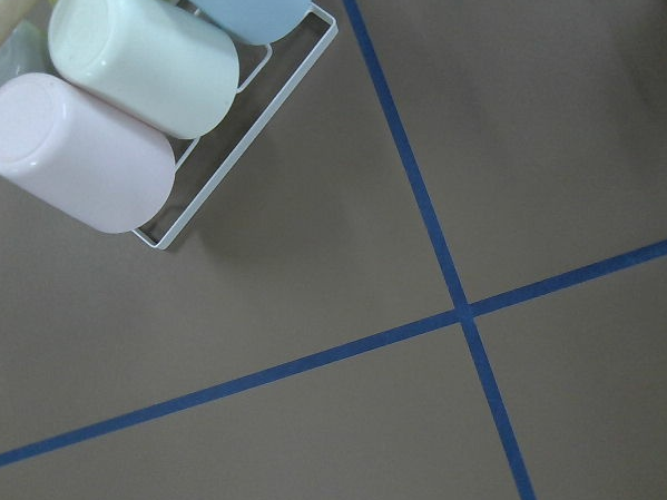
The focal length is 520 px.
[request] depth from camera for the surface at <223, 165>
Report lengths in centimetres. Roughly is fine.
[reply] ~40 cm
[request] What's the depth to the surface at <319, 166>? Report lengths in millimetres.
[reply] ~399 mm
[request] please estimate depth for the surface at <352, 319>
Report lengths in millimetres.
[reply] ~381 mm
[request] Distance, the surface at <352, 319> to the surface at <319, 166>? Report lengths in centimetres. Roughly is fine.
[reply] ~12 cm
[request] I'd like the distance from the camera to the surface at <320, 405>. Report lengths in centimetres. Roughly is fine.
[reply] ~38 cm
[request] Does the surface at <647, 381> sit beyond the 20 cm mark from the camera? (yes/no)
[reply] Yes
